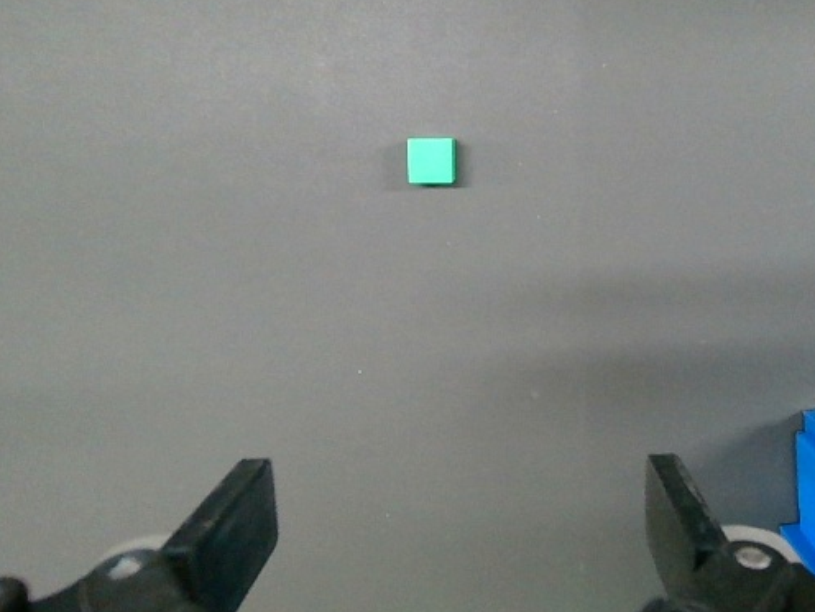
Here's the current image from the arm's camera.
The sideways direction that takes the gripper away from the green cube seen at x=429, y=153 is right.
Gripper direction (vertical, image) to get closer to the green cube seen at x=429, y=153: up.
